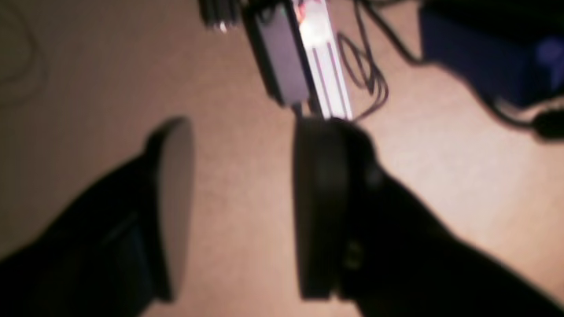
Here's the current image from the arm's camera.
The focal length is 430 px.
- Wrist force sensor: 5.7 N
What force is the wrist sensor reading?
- 5.7 N
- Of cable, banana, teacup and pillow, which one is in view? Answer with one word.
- Cable
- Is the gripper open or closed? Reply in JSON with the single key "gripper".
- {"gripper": "open"}
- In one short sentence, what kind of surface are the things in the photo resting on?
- They are resting on a plain, light brownish surface.
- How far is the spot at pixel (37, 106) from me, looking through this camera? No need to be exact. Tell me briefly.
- About 876 mm from the camera.
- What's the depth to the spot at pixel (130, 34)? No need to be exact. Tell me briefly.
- Around 847 mm.
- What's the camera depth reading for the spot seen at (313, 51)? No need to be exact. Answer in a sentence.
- I'd say 789 mm.
